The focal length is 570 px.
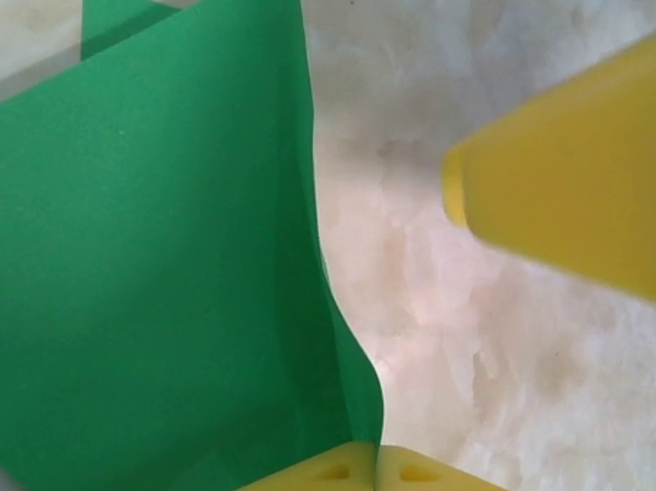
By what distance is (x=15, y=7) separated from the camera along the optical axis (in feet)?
0.309

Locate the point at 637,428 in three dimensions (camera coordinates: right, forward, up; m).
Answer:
(0.127, 0.219, -0.075)

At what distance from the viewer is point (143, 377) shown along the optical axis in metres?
0.101

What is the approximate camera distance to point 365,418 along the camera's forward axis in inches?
4.99

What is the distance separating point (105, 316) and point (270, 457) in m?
0.043

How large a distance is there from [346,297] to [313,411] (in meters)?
0.026

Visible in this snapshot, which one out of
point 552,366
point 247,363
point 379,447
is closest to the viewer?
point 379,447

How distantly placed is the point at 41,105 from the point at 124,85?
0.014 m

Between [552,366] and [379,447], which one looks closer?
[379,447]

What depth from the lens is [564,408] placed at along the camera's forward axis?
0.606 ft

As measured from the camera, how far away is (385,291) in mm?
138

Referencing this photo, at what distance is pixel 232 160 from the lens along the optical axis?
11.3 centimetres

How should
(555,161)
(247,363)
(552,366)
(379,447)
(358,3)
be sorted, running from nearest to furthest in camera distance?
(555,161), (379,447), (247,363), (358,3), (552,366)

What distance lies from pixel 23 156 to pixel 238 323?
4.6cm

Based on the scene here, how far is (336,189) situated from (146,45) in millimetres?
49

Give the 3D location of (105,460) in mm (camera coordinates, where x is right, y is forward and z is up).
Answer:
(-37, 96, -36)

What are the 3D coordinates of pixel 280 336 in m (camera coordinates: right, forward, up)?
(-0.010, 0.118, -0.019)

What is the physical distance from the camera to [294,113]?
0.122 metres

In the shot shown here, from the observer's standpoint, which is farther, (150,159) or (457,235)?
(457,235)

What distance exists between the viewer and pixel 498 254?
16.9 cm

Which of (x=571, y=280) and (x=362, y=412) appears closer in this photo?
(x=362, y=412)

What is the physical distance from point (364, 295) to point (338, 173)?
1.15 inches

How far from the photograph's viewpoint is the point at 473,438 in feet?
0.505
